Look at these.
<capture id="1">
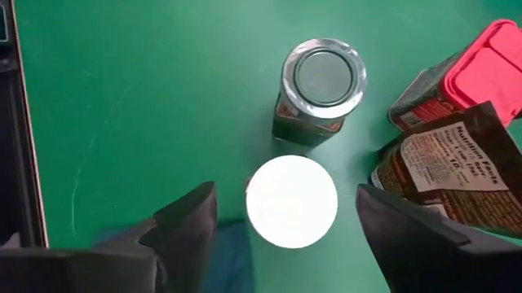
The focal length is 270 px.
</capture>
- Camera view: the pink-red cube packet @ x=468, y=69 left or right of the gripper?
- Right
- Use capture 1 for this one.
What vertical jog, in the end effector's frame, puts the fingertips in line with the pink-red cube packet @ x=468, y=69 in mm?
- 44mm up
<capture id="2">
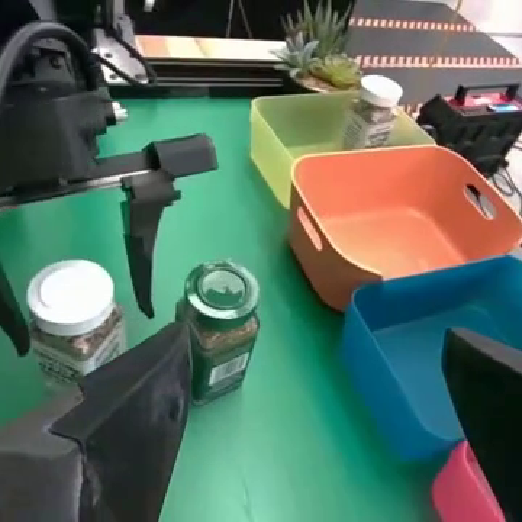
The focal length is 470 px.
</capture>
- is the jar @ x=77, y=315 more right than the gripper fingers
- Nope
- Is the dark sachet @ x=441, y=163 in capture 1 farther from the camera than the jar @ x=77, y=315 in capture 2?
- Nope
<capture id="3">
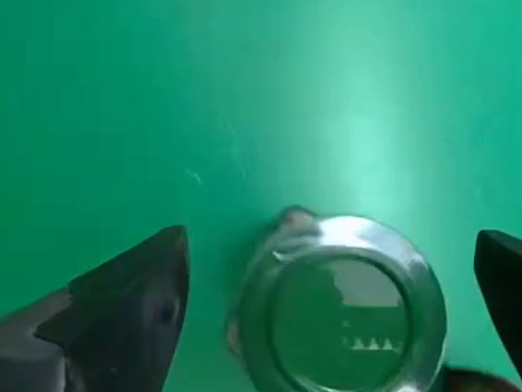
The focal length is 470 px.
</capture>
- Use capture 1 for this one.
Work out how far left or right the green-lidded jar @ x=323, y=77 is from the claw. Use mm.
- 19mm right
